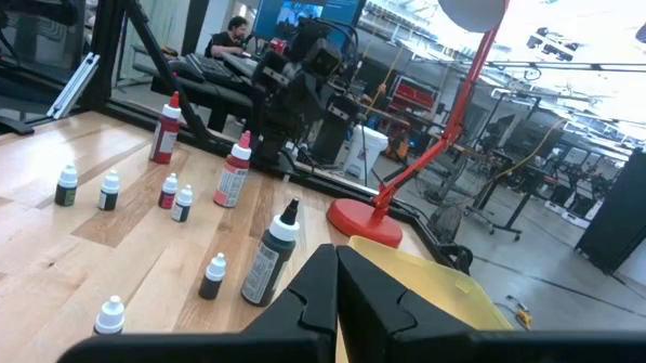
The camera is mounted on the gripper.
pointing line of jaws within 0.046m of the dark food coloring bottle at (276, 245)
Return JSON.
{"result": false}
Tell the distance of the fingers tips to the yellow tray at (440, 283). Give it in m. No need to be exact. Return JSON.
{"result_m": 0.42}
